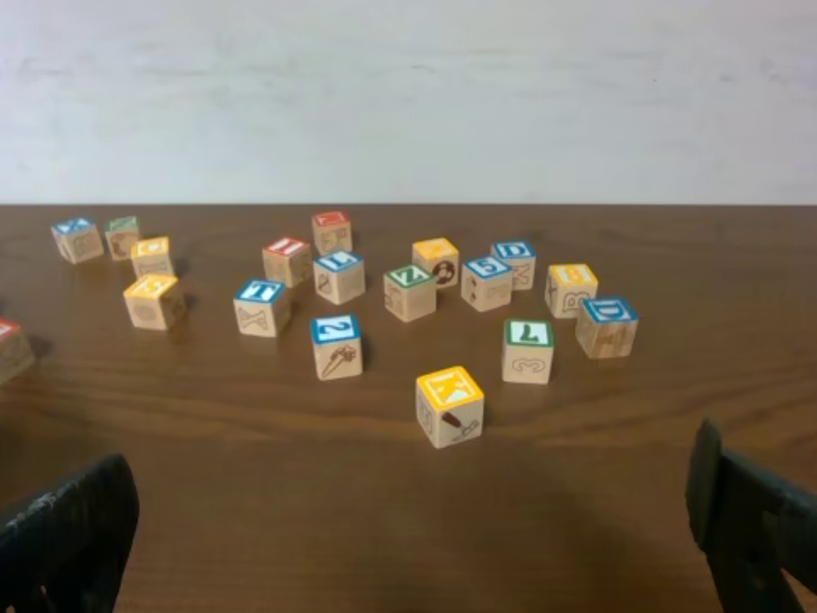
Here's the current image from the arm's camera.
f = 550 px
**The wooden cube located at [448, 390]: how wide (metres)? Format: JSON**
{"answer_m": 0.041}

**Tell me if the yellow-faced cube located at [572, 281] is wider than 0.07 m. Format: JSON**
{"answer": false}

